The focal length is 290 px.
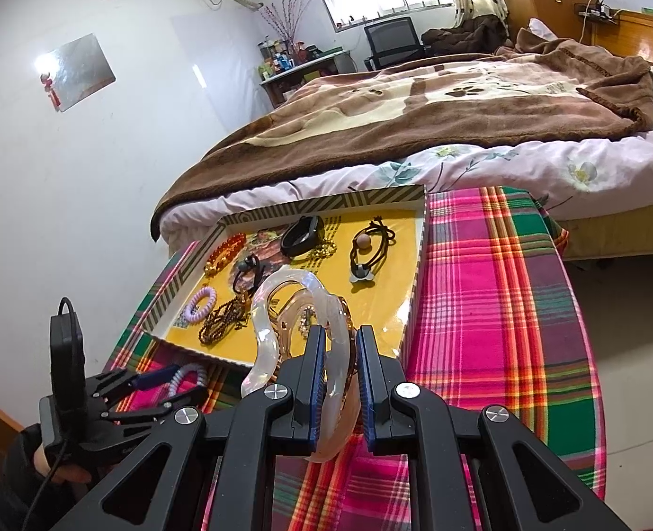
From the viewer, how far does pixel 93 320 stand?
1.054 meters

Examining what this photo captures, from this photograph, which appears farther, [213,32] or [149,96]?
[213,32]

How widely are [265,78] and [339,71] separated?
0.674m

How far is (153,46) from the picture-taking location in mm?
1205

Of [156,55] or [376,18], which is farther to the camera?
[376,18]

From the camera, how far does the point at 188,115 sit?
1564 mm

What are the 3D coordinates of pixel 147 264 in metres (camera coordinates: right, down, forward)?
(-0.964, -0.005, 1.363)

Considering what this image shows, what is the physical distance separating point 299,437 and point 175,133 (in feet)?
6.242

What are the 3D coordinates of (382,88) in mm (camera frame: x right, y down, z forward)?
(226, -729, 1029)

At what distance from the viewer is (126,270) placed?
1.247 m

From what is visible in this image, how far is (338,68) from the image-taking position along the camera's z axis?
77.74 inches

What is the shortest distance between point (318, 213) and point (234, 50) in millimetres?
2391

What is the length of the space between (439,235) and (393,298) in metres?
0.090

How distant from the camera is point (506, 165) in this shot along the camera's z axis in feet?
1.357

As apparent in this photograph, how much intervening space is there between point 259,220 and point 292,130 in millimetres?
590

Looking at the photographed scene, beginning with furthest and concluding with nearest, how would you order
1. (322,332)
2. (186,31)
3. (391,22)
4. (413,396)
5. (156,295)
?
1. (391,22)
2. (186,31)
3. (156,295)
4. (322,332)
5. (413,396)

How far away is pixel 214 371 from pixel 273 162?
0.642 metres

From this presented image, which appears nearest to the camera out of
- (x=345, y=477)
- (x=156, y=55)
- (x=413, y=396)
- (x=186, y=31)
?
(x=413, y=396)

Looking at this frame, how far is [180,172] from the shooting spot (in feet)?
5.103

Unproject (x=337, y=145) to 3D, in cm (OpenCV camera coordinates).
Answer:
(2.7, -31.3, 71.5)

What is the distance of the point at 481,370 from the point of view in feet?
0.572

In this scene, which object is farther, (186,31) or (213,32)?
(213,32)

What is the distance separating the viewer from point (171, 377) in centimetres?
26.9
